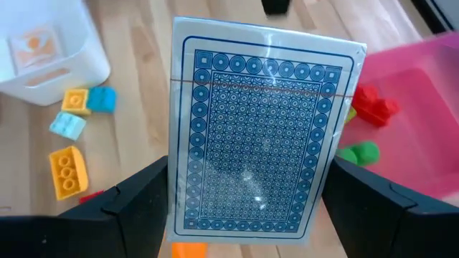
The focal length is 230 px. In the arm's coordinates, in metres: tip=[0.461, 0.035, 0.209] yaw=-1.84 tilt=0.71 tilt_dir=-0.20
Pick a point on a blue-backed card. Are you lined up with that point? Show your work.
Blue-backed card: pixel (262, 136)
Going straight down, the gripper lands at: (251, 168)
Error right in the image ≈ 0.003 m
Error up in the image ≈ 0.007 m
Image right, in the arm's axes = (cos(yaw), sin(yaw)) = (cos(-1.84), sin(-1.84)) = (-0.266, -0.964)
Image up, in the arm's axes = (-sin(yaw), cos(yaw)) = (0.964, -0.266)
Move = error right × image right + error up × image up = 0.003 × (-0.266, -0.964) + 0.007 × (0.964, -0.266) = (0.006, -0.005) m
New position = tip + move = (0.461, 0.035) + (0.006, -0.005) = (0.467, 0.030) m
Length of the move = √(0.006² + (-0.005)²) = 0.008 m
Lined up (within 0.02 m)? 0.008 < 0.02, so yes
